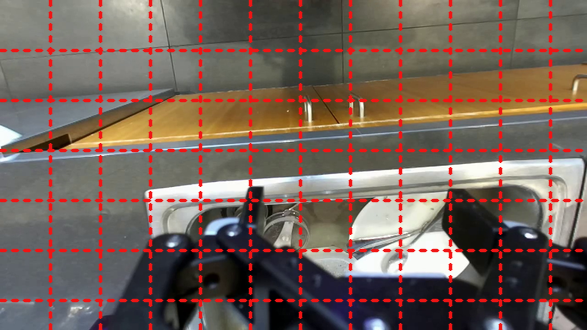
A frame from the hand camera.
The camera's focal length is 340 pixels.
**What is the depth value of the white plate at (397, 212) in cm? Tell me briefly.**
Roughly 57.0 cm from the viewpoint.

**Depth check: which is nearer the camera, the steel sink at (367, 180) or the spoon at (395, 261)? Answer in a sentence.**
The closer one is the steel sink.

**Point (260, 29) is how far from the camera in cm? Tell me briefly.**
About 117.4 cm.

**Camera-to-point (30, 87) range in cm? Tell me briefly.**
Estimated at 121.1 cm.

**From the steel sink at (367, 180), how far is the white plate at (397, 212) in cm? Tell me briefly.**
Estimated: 18.5 cm.

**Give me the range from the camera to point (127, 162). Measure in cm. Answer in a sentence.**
I'd say 40.8 cm.

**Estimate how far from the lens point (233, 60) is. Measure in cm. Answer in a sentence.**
The depth is 120.3 cm.

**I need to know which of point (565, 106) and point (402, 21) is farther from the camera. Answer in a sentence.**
Point (402, 21) sits farther back.

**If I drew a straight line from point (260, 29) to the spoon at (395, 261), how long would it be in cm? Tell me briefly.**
~91.6 cm

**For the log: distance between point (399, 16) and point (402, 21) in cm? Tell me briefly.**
2.3 cm

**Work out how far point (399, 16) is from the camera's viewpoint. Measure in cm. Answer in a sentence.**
It's about 116.6 cm away.

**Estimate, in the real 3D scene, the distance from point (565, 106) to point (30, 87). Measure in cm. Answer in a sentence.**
I get 155.0 cm.

